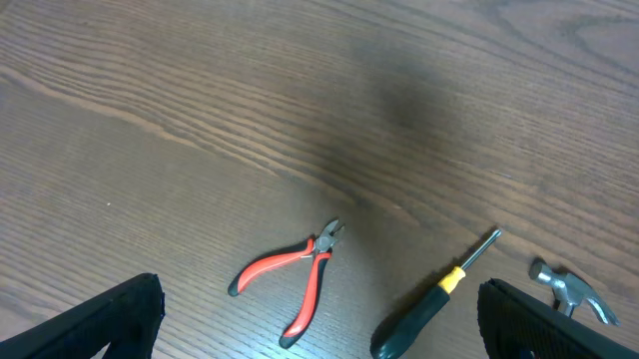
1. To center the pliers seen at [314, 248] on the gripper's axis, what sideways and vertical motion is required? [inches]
The alignment correction needed for the pliers seen at [314, 248] in the end effector's frame is 0.3 in left and 4.1 in down.
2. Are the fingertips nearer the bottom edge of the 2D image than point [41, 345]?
No.
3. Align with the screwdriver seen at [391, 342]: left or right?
For the screwdriver seen at [391, 342], it's right.
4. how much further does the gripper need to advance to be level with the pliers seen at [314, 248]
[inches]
Close to 6.1 in.
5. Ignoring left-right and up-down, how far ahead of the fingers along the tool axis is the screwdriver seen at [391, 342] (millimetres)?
Looks like 99 mm.
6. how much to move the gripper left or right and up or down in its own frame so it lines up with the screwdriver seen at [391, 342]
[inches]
The gripper should go 2.2 in right and 6.0 in down.
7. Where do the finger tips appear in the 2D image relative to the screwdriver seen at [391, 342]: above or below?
The finger tips appear above the screwdriver seen at [391, 342] in the 2D image.
